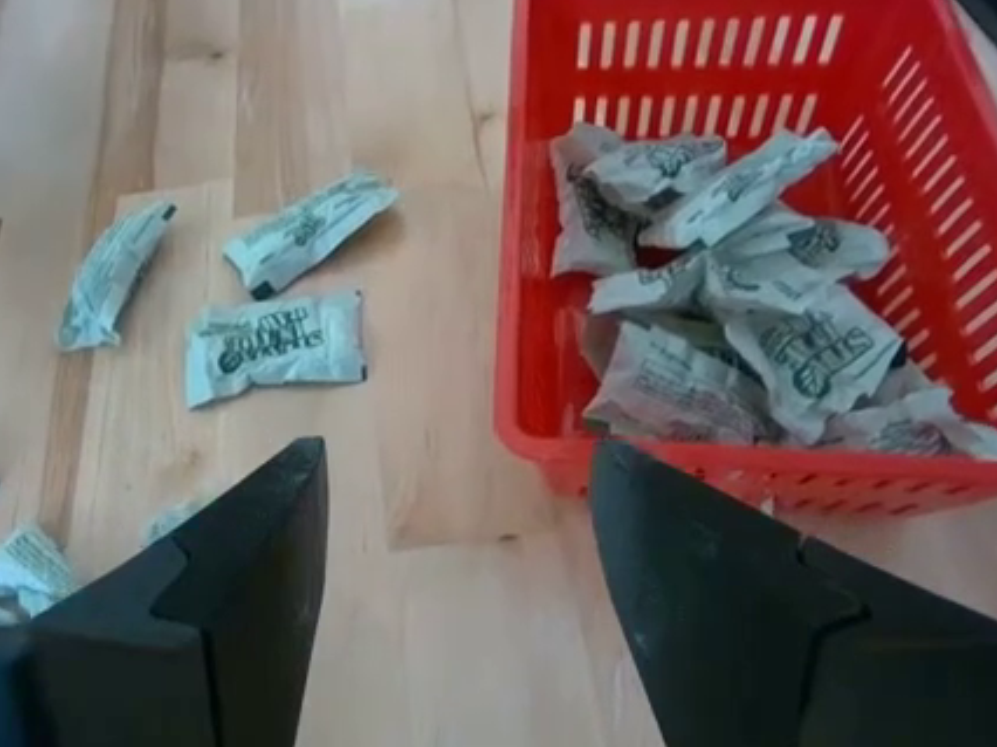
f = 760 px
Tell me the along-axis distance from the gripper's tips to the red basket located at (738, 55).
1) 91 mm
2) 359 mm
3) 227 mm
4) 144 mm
4
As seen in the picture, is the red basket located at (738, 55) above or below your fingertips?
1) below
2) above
2
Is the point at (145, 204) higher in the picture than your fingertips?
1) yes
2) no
1
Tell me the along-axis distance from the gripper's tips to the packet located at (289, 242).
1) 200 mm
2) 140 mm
2
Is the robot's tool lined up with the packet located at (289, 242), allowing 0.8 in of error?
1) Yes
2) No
2
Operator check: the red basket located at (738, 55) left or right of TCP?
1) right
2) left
1
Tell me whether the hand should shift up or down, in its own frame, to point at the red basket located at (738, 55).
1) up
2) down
1
